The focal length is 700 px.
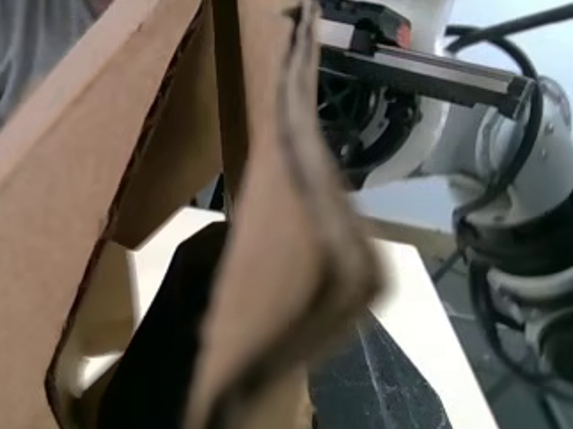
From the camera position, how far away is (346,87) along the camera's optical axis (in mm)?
228

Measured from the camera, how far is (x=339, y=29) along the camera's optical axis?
225 millimetres

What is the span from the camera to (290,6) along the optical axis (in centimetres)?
6.4

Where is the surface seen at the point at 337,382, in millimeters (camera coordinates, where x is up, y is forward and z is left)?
(-16, 70, -5)

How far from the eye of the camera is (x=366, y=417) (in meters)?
0.07

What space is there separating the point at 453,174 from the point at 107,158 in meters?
0.30

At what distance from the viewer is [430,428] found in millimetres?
68

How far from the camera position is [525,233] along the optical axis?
1.184ft

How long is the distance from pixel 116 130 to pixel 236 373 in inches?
0.88

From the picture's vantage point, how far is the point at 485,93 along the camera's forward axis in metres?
0.21

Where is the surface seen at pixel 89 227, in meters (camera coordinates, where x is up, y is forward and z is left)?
(-0.001, 0.056, 0.016)

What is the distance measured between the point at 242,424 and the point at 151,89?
0.03m

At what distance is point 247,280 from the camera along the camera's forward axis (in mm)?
61

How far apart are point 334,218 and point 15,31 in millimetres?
876

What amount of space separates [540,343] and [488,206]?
0.317ft

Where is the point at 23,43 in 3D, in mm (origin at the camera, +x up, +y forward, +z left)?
(216, 836, 329)

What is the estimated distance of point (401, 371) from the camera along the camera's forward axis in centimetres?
7.3
